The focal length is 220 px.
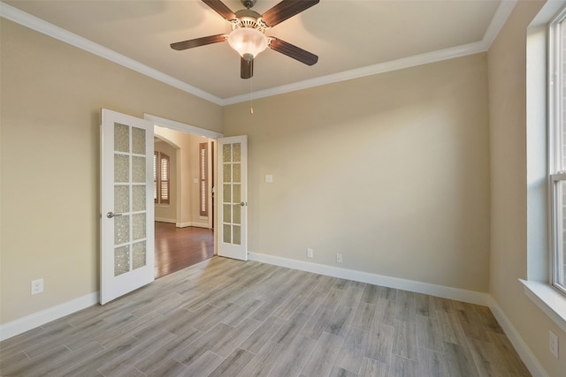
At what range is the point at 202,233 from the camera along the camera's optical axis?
19.7 feet

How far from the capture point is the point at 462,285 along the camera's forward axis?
8.16 ft

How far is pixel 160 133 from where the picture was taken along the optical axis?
19.9 ft

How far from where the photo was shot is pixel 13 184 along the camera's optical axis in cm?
193

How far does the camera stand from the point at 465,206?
2.46 meters

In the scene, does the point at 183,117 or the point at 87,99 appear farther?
the point at 183,117

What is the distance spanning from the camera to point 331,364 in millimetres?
1654

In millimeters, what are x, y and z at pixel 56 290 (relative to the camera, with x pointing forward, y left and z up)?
(2191, 2228, -1007)

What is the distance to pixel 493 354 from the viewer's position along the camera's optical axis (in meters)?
1.72

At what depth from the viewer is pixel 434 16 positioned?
6.55ft

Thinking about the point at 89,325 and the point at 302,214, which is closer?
the point at 89,325

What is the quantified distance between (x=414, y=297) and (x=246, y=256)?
8.12 ft

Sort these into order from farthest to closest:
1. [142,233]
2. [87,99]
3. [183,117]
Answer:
[183,117]
[142,233]
[87,99]

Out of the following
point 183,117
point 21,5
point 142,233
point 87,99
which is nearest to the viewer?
point 21,5

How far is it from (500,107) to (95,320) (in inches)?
171

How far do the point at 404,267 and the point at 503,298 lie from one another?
34.9 inches

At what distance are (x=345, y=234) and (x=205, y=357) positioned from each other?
2099 mm

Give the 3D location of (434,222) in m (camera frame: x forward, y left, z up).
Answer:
(2.60, -1.77, -0.39)

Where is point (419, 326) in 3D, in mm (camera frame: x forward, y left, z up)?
(2074, -1270, -1282)

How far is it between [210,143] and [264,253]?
391 centimetres

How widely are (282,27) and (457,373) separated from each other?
3.13 m

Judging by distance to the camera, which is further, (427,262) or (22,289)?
(427,262)

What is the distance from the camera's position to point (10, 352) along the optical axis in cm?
174
